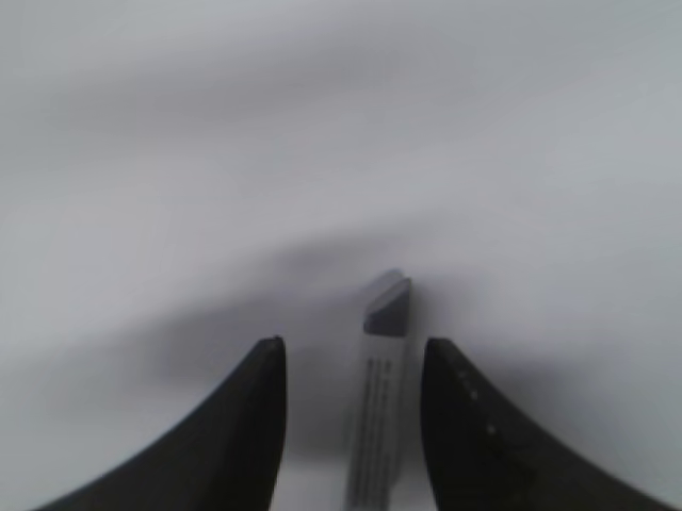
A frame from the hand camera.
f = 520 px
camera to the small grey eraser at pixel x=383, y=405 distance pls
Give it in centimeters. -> 12.1 centimeters.
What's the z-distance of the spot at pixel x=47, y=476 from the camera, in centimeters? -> 14.0 centimeters.
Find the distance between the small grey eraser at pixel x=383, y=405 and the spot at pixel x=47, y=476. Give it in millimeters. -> 93 millimeters.
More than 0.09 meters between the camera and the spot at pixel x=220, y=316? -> Yes.
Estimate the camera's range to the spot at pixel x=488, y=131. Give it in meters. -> 0.133 meters.
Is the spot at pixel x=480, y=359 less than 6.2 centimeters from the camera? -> No.
